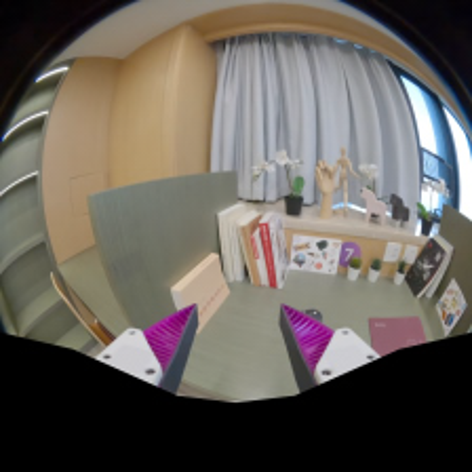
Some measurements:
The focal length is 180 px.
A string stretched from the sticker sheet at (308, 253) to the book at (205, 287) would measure 45.0 cm.
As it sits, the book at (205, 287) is 14.7 cm tall.
